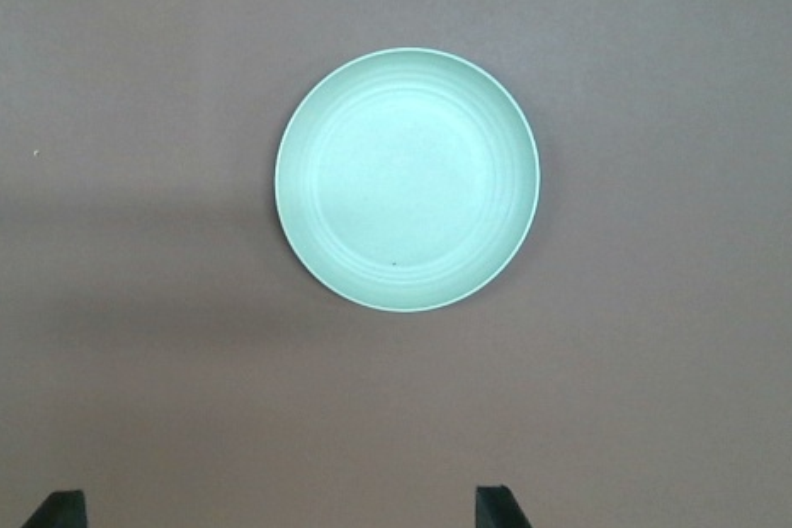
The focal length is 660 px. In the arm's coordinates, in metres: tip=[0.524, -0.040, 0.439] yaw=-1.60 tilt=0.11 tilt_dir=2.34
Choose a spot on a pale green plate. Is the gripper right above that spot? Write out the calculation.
Pale green plate: pixel (410, 168)
Spot straight below the gripper: (345, 233)
Gap right in the picture ≈ 0.056 m
Gap up in the picture ≈ 0.058 m
Picture right, in the arm's axes = (cos(yaw), sin(yaw)) = (cos(-1.60), sin(-1.60)) = (-0.029, -1.000)
Picture up, in the arm's axes = (-sin(yaw), cos(yaw)) = (1.000, -0.029)
Move = gap right × picture right + gap up × picture up = 0.056 × (-0.029, -1.000) + 0.058 × (1.000, -0.029) = (0.056, -0.058) m
Goal = tip + move = (0.524, -0.040) + (0.056, -0.058) = (0.580, -0.098) m
Length of the move = √(0.056² + (-0.058)²) = 0.081 m
Lined up (within 0.02 m)? 0.081 ≥ 0.02, so no
